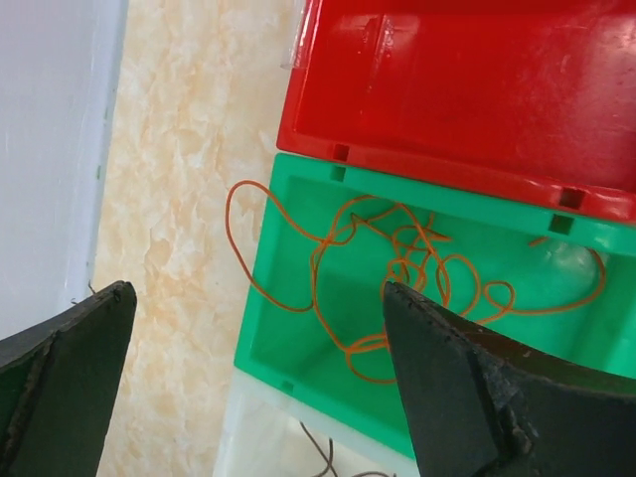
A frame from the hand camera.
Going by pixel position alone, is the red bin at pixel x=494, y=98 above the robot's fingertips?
yes
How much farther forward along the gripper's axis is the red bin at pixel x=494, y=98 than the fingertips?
approximately 4.8 inches
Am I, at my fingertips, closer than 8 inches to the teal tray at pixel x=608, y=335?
yes
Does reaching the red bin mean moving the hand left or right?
right
